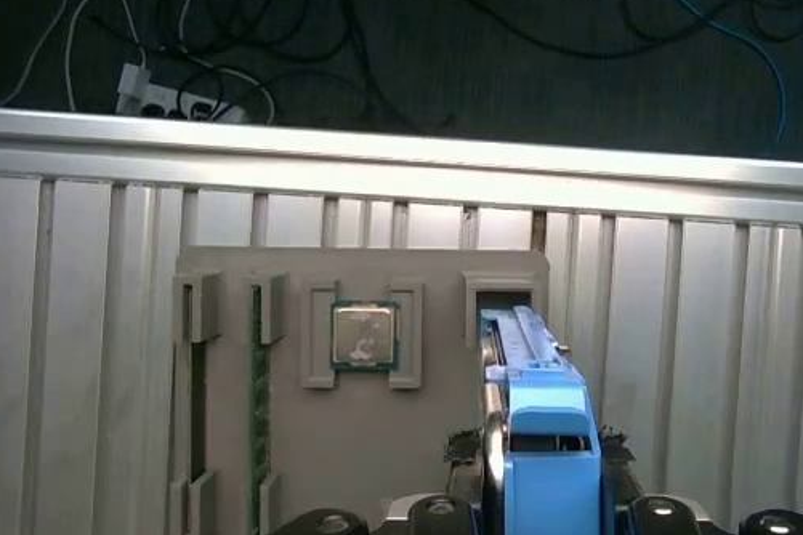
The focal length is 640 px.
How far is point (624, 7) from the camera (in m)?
1.197
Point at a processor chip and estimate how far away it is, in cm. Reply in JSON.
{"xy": [361, 324], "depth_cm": 34.1}
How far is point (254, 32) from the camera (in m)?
1.180
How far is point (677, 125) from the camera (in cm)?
120.7
